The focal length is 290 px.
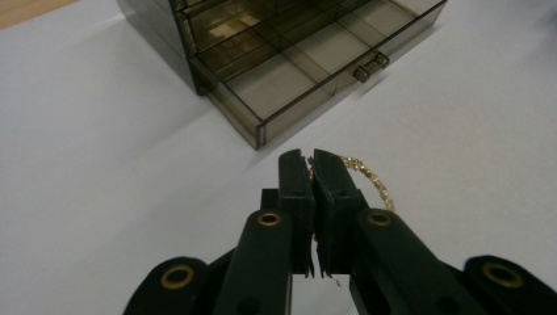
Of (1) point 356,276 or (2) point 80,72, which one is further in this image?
(2) point 80,72

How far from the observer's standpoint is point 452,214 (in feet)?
0.599

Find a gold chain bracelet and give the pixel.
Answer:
[367, 172]

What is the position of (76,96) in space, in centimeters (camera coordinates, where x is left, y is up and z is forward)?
(15.9, 4.8, 22.4)

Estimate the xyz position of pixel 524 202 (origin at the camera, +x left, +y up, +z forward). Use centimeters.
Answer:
(-16.5, -3.1, 18.8)

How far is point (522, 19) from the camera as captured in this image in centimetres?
29.4

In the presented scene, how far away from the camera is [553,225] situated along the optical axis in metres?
0.181

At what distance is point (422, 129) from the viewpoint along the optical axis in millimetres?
217

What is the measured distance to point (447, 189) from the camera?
192mm

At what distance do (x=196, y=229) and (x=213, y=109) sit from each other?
0.094m

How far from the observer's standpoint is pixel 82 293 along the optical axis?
15.3 centimetres

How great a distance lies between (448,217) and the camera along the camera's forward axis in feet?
0.595

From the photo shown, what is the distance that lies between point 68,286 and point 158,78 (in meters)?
0.161

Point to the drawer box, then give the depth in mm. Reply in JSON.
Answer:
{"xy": [289, 59], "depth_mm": 250}

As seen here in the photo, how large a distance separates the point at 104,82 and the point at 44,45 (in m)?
0.080

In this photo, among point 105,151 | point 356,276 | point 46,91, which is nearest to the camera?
point 356,276

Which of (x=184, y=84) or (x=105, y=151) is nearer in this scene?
(x=105, y=151)

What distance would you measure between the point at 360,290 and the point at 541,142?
0.765 feet

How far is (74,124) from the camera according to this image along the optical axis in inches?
8.30
